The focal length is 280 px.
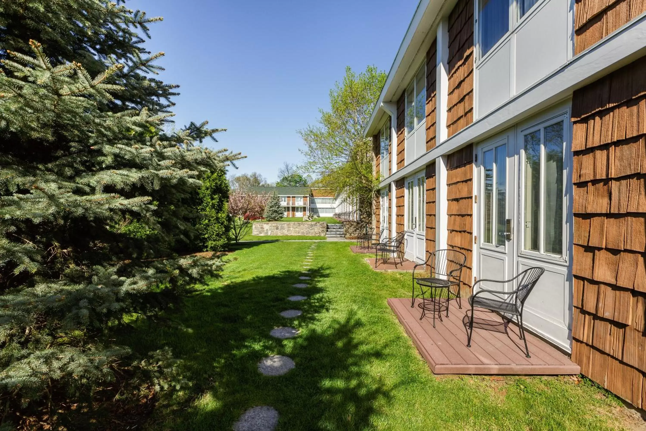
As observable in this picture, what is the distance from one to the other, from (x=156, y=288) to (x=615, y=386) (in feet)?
12.2

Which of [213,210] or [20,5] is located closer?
[20,5]

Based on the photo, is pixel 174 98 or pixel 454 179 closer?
pixel 174 98

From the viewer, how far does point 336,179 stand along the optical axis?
17.9 meters

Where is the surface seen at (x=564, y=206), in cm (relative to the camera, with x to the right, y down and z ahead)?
(246, -9, 287)

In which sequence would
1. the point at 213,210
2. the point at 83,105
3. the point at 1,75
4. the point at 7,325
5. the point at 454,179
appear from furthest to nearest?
the point at 213,210 > the point at 454,179 > the point at 83,105 > the point at 1,75 > the point at 7,325

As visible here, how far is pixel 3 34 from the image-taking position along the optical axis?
6.83 ft

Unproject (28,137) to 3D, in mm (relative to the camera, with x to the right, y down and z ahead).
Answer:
(-1940, -514, 1863)

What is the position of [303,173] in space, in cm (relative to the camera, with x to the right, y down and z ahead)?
(-125, -274, 1852)

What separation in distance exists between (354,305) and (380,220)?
8568 millimetres

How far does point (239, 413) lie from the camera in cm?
219

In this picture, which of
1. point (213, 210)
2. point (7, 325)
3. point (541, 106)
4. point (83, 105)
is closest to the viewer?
point (7, 325)

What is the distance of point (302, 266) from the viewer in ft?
26.9

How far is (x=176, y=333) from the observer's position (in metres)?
3.64

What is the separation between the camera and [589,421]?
2.06 m

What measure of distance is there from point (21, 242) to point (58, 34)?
5.29 ft

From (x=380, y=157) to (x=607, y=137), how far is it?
10787mm

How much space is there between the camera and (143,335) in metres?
3.52

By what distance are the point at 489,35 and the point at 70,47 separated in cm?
516

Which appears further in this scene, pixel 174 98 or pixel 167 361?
pixel 174 98

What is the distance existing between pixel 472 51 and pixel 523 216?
2929mm

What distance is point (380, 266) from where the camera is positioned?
7461mm

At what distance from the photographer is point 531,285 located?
8.90ft
